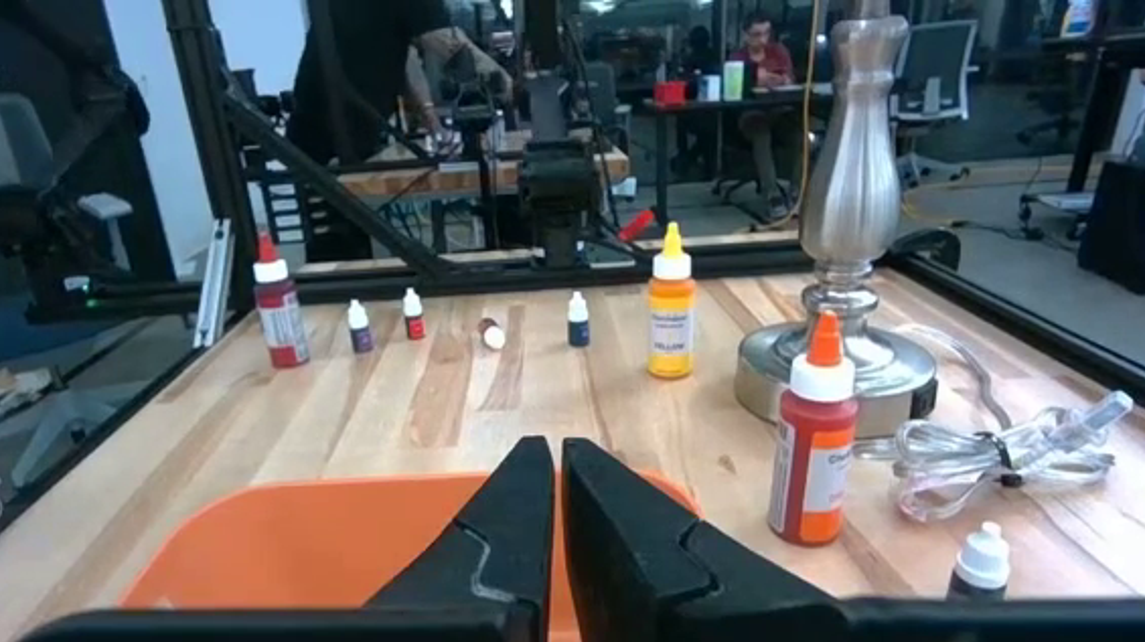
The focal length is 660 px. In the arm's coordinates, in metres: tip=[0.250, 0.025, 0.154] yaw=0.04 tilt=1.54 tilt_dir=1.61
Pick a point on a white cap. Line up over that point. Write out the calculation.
White cap: at (981, 570)
Where the gripper would land: below the image
Error right in the image ≈ 0.170 m
Error up in the image ≈ 0.122 m
Image right, in the arm's axes = (cos(yaw), sin(yaw)) = (cos(0.04), sin(0.04)) = (0.999, 0.040)
Image up, in the arm's axes = (-sin(yaw), cos(yaw)) = (-0.040, 0.999)
Move = error right × image right + error up × image up = 0.170 × (0.999, 0.040) + 0.122 × (-0.040, 0.999) = (0.165, 0.129) m
Goal = tip + move = (0.250, 0.025) + (0.165, 0.129) = (0.415, 0.154) m
Length of the move = √(0.165² + 0.129²) = 0.209 m
Lined up before moving (within 0.02 m)? 0.209 ≥ 0.02, so no
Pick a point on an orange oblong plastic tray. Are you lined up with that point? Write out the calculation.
Orange oblong plastic tray: at (260, 555)
Where the gripper would land: below the image
Error right in the image ≈ -0.127 m
Error up in the image ≈ 0.132 m
Image right, in the arm's axes = (cos(yaw), sin(yaw)) = (cos(0.04), sin(0.04)) = (0.999, 0.040)
Image up, in the arm's axes = (-sin(yaw), cos(yaw)) = (-0.040, 0.999)
Move = error right × image right + error up × image up = -0.127 × (0.999, 0.040) + 0.132 × (-0.040, 0.999) = (-0.132, 0.127) m
Goal = tip + move = (0.250, 0.025) + (-0.132, 0.127) = (0.118, 0.152) m
Length of the move = √((-0.132)² + 0.127²) = 0.183 m
Lined up (within 0.02 m)? 0.183 ≥ 0.02, so no
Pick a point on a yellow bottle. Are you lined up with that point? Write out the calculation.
Yellow bottle: at (671, 284)
Where the gripper would land: below the image
Error right in the image ≈ 0.104 m
Error up in the image ≈ 0.382 m
Image right, in the arm's axes = (cos(yaw), sin(yaw)) = (cos(0.04), sin(0.04)) = (0.999, 0.040)
Image up, in the arm's axes = (-sin(yaw), cos(yaw)) = (-0.040, 0.999)
Move = error right × image right + error up × image up = 0.104 × (0.999, 0.040) + 0.382 × (-0.040, 0.999) = (0.089, 0.386) m
Goal = tip + move = (0.250, 0.025) + (0.089, 0.386) = (0.339, 0.411) m
Length of the move = √(0.089² + 0.386²) = 0.396 m
Lined up (within 0.02 m)? 0.396 ≥ 0.02, so no
